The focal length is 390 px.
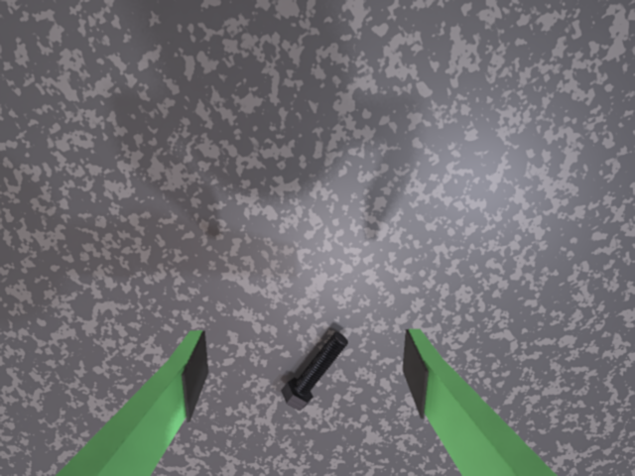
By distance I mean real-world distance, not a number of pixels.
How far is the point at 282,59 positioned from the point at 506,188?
12.6cm

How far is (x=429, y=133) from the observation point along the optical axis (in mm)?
187

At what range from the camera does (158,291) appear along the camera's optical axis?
0.688 feet

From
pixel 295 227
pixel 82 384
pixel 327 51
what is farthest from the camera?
pixel 82 384

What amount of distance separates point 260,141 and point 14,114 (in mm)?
116

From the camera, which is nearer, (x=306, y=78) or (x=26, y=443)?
(x=306, y=78)

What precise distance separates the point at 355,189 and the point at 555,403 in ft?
0.588

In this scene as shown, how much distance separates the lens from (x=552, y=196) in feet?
0.646

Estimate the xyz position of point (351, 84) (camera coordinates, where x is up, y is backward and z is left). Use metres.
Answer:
(0.071, -0.180, -0.016)

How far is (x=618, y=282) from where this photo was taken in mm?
211

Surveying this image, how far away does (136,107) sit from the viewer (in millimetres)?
182

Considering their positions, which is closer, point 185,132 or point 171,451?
point 185,132

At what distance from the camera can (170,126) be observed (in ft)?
0.607

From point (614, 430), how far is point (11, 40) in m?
0.388

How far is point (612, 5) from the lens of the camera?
17.2 centimetres

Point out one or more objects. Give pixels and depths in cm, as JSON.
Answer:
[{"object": "bolt", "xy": [313, 373], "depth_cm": 21.2}]

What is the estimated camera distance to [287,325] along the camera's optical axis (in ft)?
0.710

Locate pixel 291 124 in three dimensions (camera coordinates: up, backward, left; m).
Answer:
(0.054, -0.185, 0.013)
